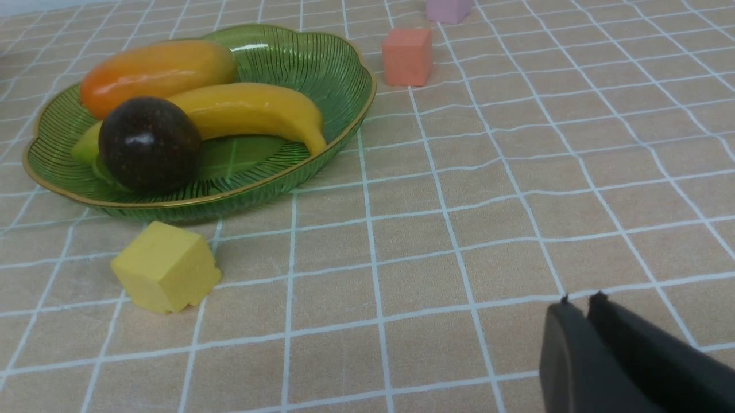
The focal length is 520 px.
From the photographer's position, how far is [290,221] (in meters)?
0.34

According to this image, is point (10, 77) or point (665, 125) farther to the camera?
point (10, 77)

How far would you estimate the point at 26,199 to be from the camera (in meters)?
0.38

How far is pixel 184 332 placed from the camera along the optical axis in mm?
275

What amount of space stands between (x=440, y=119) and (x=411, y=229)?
12.7cm

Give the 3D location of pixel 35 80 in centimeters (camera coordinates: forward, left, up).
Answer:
(53.1, 34.9, 13.8)

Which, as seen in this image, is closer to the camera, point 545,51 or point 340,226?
point 340,226

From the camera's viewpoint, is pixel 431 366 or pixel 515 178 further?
pixel 515 178

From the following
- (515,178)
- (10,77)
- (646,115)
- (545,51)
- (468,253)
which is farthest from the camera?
(10,77)

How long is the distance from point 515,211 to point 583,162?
7.1cm

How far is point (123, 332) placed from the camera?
0.916 feet

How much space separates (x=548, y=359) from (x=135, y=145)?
28.8 cm

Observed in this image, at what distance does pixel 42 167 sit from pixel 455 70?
33.1cm

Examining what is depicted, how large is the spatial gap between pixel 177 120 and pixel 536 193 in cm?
23.3

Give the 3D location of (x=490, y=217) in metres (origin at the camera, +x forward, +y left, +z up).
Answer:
(0.319, -0.069, -0.001)

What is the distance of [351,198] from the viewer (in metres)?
0.35

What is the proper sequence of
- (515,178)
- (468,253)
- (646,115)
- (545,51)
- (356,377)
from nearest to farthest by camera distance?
(356,377)
(468,253)
(515,178)
(646,115)
(545,51)

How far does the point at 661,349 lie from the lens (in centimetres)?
9.0

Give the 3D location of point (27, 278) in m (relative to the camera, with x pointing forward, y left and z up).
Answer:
(0.317, 0.213, -0.038)

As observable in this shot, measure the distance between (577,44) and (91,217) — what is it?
430mm

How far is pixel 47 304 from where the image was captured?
30.0 cm

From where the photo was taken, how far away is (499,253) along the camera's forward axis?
0.30m

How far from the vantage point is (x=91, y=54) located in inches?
22.35
